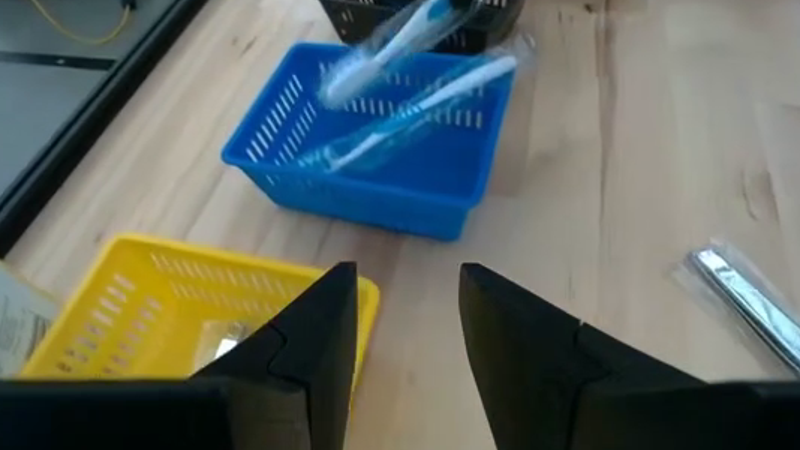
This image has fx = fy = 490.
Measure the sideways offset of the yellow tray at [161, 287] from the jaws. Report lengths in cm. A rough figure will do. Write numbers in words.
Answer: Left: thirteen centimetres.
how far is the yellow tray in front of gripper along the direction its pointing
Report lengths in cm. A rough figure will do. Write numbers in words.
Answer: Fifteen centimetres.
